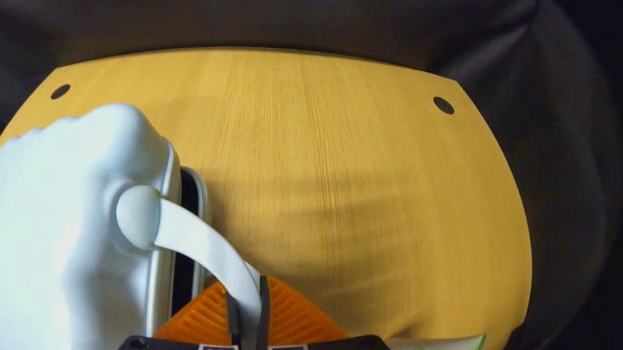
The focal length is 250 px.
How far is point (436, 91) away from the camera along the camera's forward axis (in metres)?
0.50

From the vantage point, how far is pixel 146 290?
11.6 cm

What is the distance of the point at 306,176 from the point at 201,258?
8.02 inches

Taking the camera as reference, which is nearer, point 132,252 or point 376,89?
point 132,252

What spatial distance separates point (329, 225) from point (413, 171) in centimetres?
16.6

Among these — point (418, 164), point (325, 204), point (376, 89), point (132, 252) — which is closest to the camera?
point (132, 252)

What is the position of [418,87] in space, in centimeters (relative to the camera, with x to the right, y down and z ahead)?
(24.7, -21.2, 48.3)

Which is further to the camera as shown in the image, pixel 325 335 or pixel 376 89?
pixel 376 89

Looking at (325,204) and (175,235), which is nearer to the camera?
(175,235)

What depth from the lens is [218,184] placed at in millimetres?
276

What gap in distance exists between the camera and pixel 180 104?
332mm

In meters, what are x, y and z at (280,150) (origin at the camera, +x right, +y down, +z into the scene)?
(-0.041, -0.036, 0.322)

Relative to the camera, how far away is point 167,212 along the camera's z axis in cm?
12.7

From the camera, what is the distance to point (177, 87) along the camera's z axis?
350 millimetres

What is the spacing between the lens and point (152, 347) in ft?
0.18

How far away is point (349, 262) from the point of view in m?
0.26

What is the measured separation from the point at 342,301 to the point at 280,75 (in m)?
0.40

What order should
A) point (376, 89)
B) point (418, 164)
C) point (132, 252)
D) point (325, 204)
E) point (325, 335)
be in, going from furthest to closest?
1. point (376, 89)
2. point (418, 164)
3. point (325, 204)
4. point (132, 252)
5. point (325, 335)

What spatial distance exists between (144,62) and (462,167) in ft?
2.14

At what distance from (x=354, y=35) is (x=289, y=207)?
16.59 inches

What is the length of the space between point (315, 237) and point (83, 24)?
25.27 inches

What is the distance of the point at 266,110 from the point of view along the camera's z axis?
357 mm

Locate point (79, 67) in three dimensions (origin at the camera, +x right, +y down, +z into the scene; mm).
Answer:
(-530, -309, 341)
